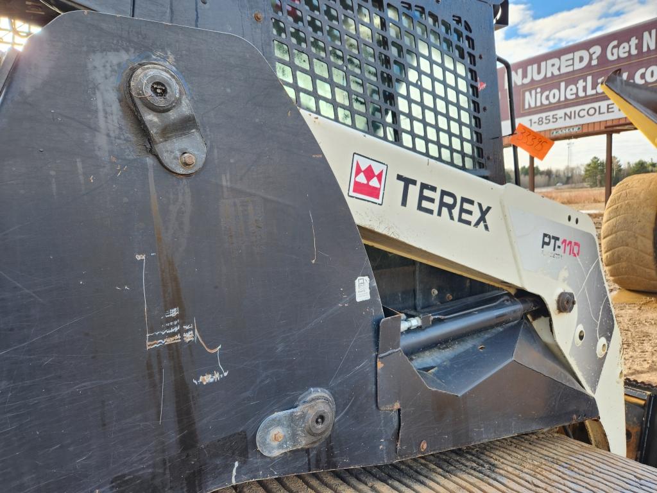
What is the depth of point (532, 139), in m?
1.81
